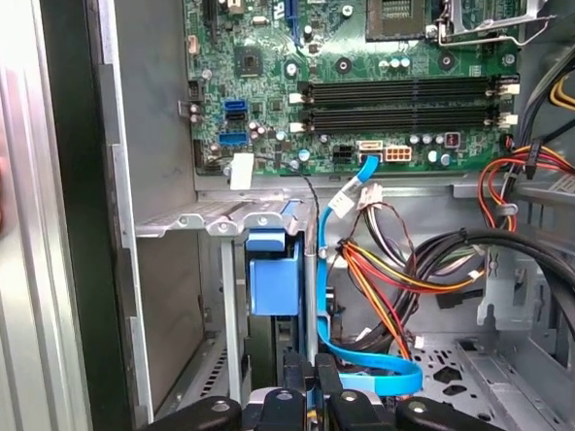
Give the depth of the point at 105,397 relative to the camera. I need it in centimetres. That's 17.2 centimetres.
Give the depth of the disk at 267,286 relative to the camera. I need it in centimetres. That's 17.4 centimetres.
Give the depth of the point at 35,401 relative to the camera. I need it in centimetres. That's 37.9 centimetres.
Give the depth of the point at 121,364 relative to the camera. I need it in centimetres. That's 16.9 centimetres.
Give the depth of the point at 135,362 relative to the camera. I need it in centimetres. That's 17.4 centimetres.
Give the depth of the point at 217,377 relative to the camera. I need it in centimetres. That's 25.6 centimetres.
